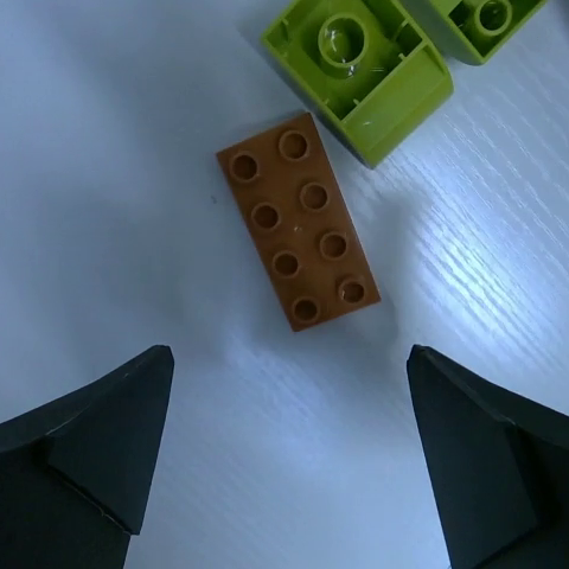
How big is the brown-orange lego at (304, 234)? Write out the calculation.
Real span ≈ 6.2 cm
Edges: (262, 133), (339, 317)
Span in the image = √((339 - 262)² + (317 - 133)²) = 199 px
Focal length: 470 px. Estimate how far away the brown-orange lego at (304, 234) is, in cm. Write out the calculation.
Depth = focal length · real span / span in the image = 470 · 6.2 / 199 = 14.6 cm
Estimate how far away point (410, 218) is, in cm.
15.2
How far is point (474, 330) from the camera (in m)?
0.162
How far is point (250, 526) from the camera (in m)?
0.188
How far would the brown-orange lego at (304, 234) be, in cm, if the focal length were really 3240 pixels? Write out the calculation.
Depth = focal length · real span / span in the image = 3240 · 6.2 / 199 = 100.9 cm
